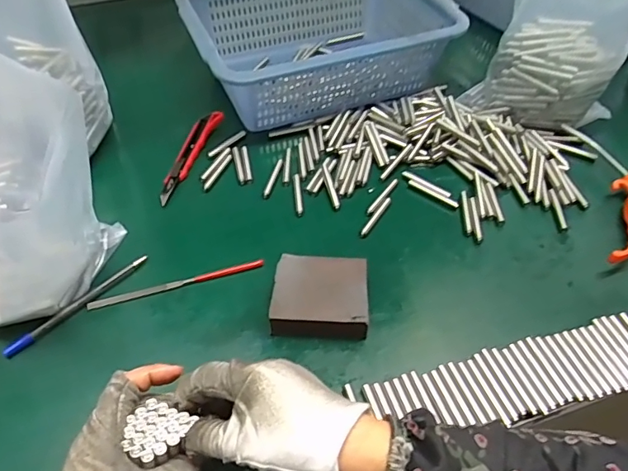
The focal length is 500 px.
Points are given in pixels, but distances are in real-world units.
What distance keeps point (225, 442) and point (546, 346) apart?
0.903ft

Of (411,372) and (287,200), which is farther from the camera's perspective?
(287,200)

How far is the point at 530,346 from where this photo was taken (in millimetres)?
405

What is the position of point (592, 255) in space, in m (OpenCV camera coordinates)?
(0.269, 0.021, 0.487)

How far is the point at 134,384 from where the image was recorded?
30.9 centimetres

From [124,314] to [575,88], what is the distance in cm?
52.2

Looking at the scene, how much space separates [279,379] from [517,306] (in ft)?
0.806

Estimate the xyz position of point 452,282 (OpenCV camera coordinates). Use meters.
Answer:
(0.124, 0.044, 0.448)

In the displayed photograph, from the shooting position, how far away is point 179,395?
1.007ft

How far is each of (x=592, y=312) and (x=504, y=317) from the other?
0.262 ft

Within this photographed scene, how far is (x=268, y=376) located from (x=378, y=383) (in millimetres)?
127

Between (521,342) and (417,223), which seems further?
(417,223)

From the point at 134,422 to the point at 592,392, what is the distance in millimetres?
337

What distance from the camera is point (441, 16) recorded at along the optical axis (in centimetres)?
63.7

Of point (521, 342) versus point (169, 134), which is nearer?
point (521, 342)

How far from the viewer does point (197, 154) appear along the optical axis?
22.61 inches

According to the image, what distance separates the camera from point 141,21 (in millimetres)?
927

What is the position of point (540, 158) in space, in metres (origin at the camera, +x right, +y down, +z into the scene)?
(0.248, -0.082, 0.563)

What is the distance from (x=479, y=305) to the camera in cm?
42.8

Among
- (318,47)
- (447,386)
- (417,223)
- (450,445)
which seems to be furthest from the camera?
(318,47)

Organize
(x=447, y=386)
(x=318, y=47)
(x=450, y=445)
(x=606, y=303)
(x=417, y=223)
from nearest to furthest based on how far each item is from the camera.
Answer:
(x=450, y=445), (x=447, y=386), (x=606, y=303), (x=417, y=223), (x=318, y=47)

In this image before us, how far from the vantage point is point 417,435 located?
25.9cm

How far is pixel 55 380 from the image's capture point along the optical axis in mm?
390
